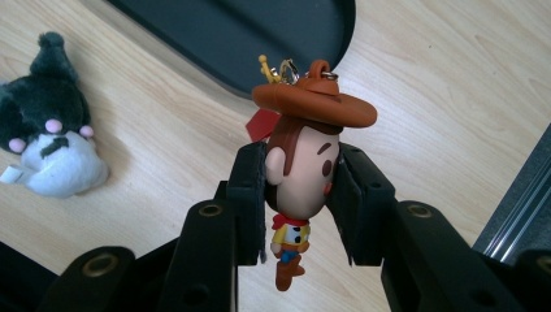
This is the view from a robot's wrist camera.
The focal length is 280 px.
depth excess of point (403, 148) over the cowboy figure keychain at (299, 176) = 196 mm
distance from the cowboy figure keychain at (299, 176) to point (397, 284) = 40 mm
distance between point (204, 129) and point (311, 92) = 199 mm
camera-to-point (308, 138) distance = 90 mm
point (225, 124) distance from lens = 270 mm
point (204, 129)/point (155, 286) closer to camera = point (155, 286)
camera depth of point (311, 92) = 85 mm
point (397, 284) distance from viewpoint = 68 mm
